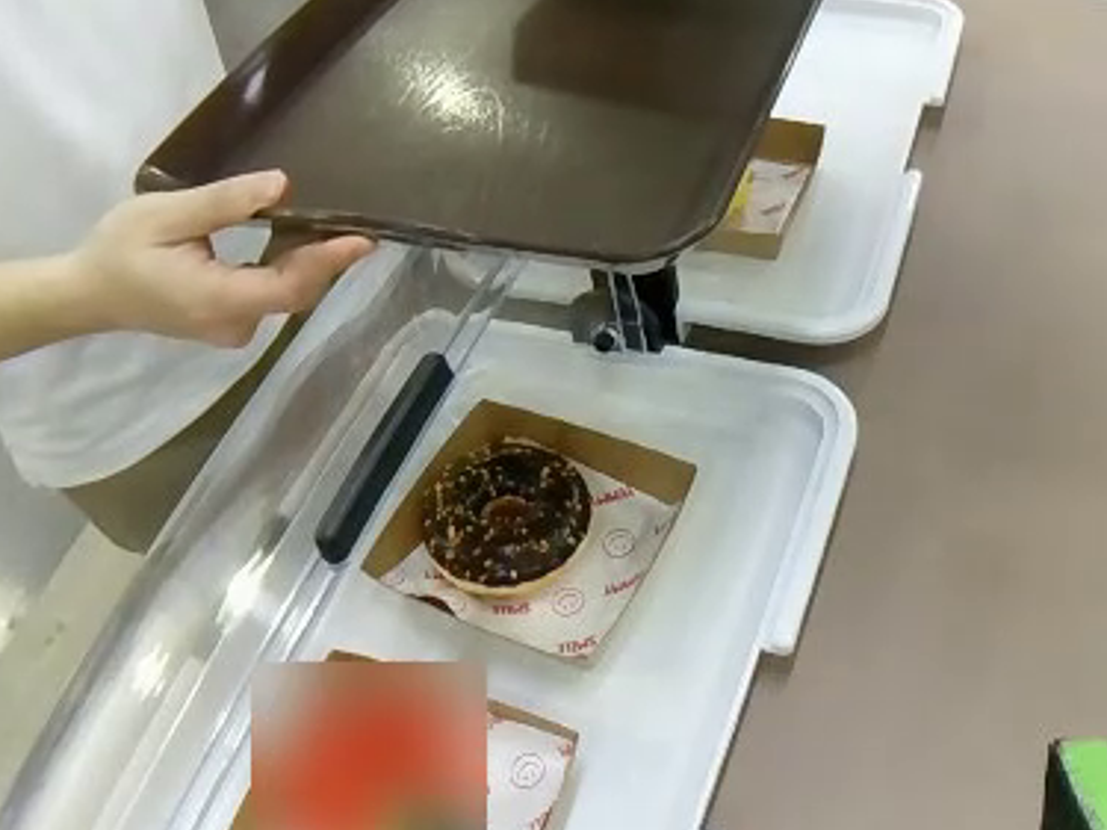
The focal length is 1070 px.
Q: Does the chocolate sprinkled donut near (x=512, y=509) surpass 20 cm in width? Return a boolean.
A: false
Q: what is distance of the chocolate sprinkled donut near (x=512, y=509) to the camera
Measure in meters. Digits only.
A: 0.571
